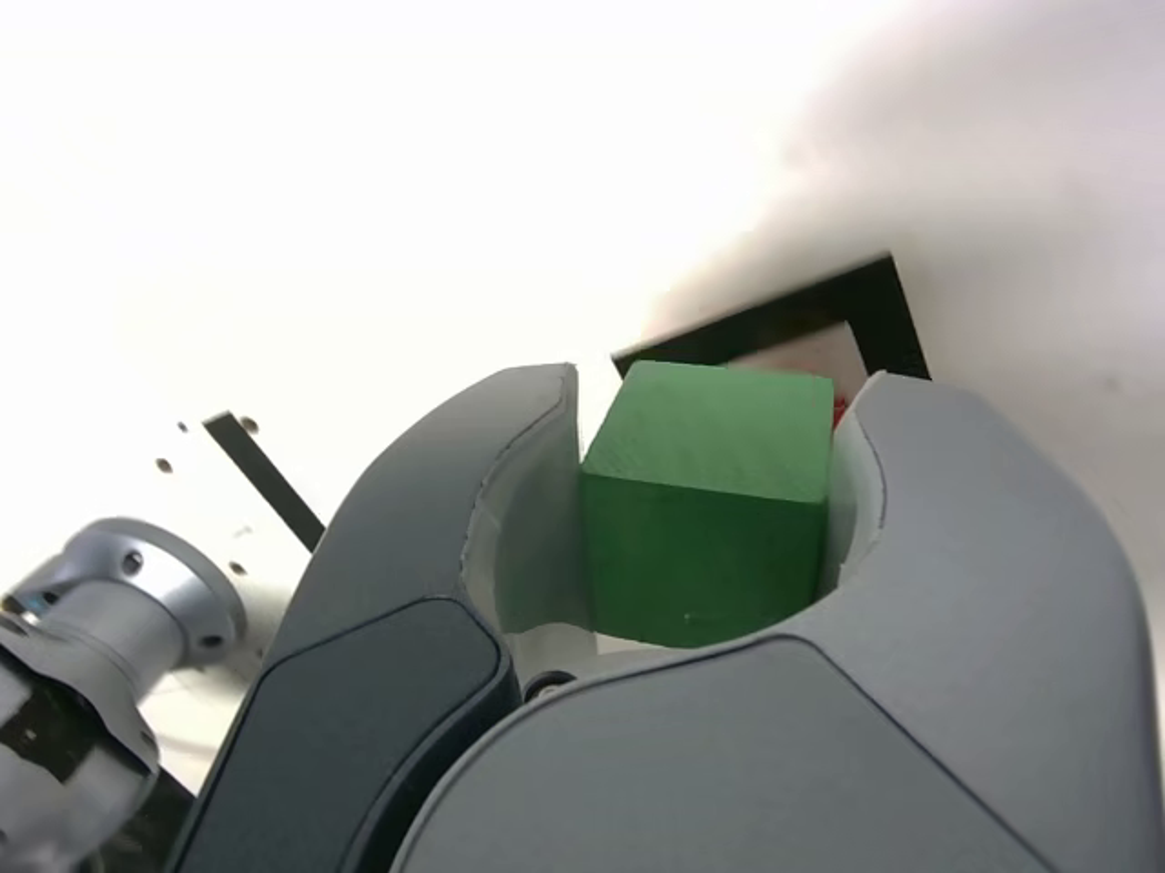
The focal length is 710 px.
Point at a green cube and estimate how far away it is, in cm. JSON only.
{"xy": [705, 468], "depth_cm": 10.9}
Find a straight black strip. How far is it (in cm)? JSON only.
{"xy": [224, 428], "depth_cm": 32.0}
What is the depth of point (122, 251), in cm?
28.0
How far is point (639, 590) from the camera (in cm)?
11.8
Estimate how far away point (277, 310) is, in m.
0.278
